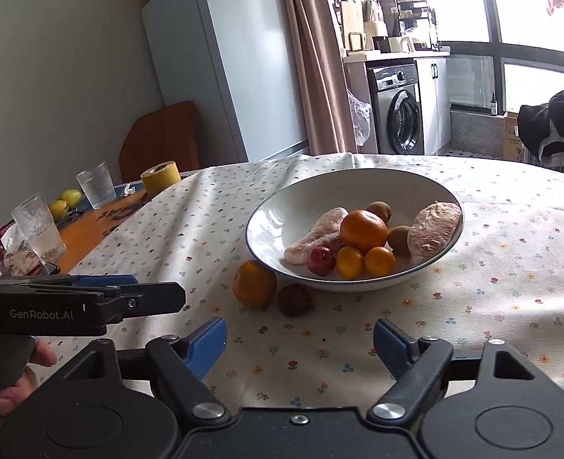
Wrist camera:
Does the spot at pixel (407, 129) lie farther from the camera than the spot at pixel (43, 265)?
(1) No
(2) Yes
=> 2
Is the spot at pixel (225, 307) farther from the camera than the spot at pixel (325, 447), or is it the other way around?
(1) the spot at pixel (325, 447)
(2) the spot at pixel (225, 307)
=> 2
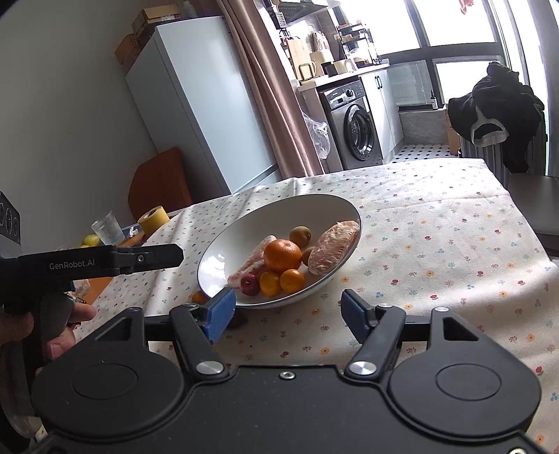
Does the spot at pixel (287, 304) lie farther from the camera than the spot at pixel (440, 214)?
(1) No
(2) Yes
=> 1
Is the spot at pixel (294, 152) farther from the camera than the spot at pixel (309, 70), or is it the other way around?
(1) the spot at pixel (294, 152)
(2) the spot at pixel (309, 70)
=> 2
